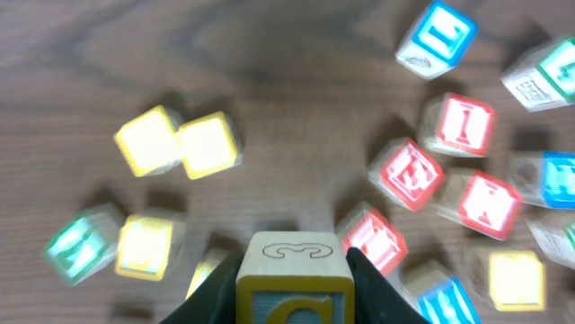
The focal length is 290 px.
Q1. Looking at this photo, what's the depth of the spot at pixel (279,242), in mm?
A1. 93

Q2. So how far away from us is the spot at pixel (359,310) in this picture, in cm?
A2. 7.0

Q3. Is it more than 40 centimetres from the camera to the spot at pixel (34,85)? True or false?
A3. false

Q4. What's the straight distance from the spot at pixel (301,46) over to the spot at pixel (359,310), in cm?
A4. 17.9

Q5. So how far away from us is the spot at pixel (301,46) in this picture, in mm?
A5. 205

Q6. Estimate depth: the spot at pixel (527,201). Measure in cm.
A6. 19.1

